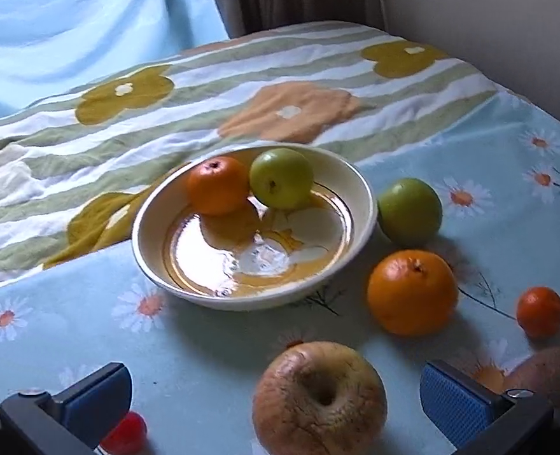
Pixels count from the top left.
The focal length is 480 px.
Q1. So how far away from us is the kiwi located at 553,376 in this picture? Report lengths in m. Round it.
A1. 0.23 meters

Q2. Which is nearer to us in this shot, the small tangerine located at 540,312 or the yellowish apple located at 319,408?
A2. the yellowish apple

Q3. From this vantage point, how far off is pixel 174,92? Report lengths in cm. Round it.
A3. 110 centimeters

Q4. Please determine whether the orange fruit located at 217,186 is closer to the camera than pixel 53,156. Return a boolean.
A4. true

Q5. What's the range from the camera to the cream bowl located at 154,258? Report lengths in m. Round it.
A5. 0.38 meters

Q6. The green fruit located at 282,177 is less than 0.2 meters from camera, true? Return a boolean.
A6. false

